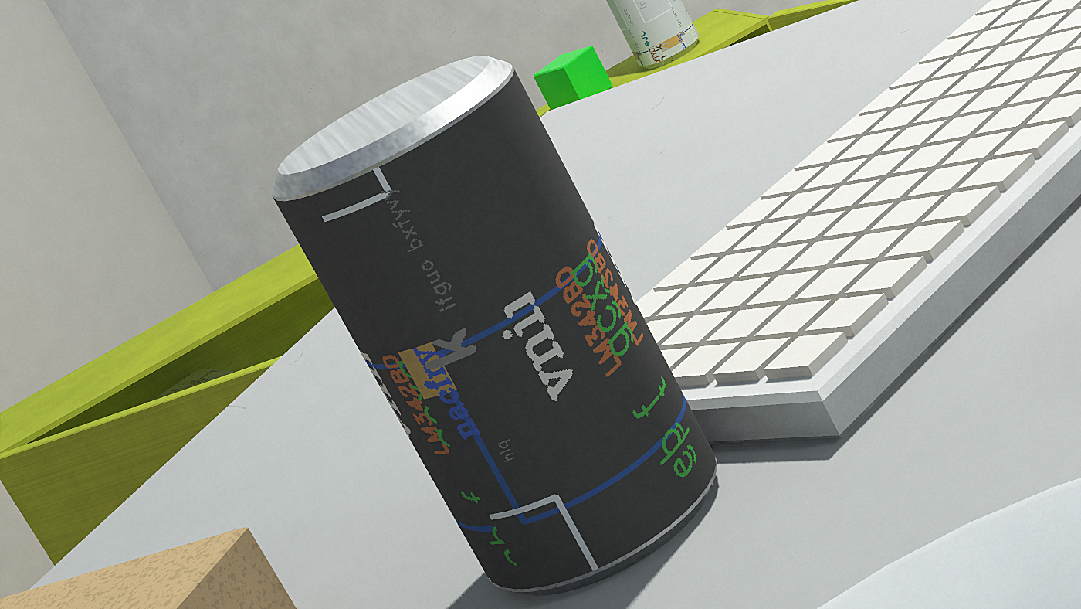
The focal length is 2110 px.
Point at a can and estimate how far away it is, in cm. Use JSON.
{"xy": [499, 327], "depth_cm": 49.2}
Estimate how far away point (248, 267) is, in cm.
418.4
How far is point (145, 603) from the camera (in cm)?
54.3
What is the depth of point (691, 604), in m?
0.480
